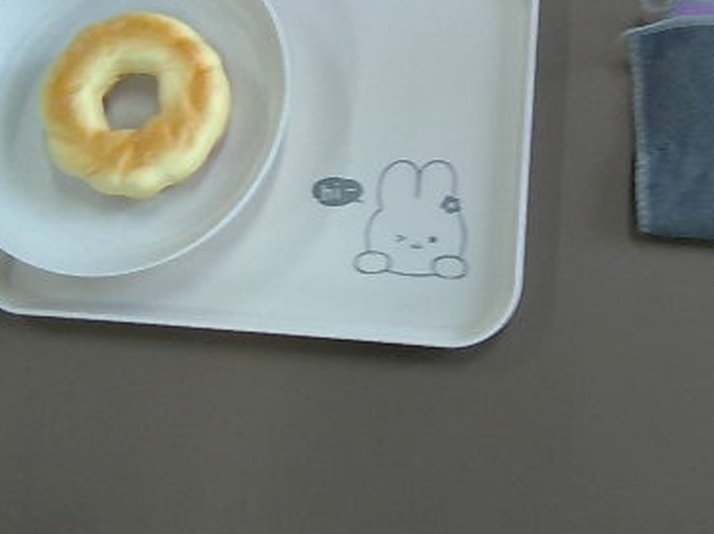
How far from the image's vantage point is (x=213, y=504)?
1.563 ft

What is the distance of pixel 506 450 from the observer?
0.44m

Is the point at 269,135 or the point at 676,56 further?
the point at 269,135

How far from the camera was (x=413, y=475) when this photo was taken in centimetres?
45.0

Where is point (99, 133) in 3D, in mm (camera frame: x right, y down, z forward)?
(-138, -72, 495)

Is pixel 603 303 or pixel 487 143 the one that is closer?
pixel 603 303

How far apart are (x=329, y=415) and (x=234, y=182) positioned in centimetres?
13.4

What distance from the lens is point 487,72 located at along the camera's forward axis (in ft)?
1.55

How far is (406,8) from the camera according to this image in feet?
1.62

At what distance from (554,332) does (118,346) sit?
0.777ft

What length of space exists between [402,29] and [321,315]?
0.17 m

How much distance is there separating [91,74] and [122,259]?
4.20 inches

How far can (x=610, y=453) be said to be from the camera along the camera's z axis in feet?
1.40

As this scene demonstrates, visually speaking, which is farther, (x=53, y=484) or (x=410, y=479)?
(x=53, y=484)

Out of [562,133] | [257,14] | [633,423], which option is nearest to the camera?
[633,423]

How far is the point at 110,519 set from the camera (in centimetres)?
49.1

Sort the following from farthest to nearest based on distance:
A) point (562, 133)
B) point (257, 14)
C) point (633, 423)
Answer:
1. point (257, 14)
2. point (562, 133)
3. point (633, 423)

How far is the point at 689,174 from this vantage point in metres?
0.43

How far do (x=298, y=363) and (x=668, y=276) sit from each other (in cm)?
19.5

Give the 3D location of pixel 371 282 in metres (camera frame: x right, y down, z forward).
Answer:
(0.008, 0.008, 0.472)

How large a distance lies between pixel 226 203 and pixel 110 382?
0.382ft

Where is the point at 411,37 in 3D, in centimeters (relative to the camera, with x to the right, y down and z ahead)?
(3.0, -12.8, 49.0)

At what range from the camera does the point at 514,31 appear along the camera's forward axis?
472mm
